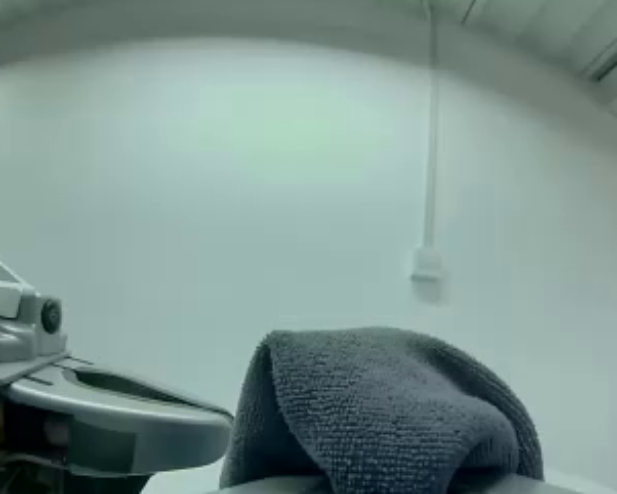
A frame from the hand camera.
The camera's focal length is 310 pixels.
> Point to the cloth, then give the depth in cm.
(x=380, y=404), 7.1cm
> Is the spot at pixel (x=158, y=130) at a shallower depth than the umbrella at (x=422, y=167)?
I can't tell, because I don't see any umbrella.
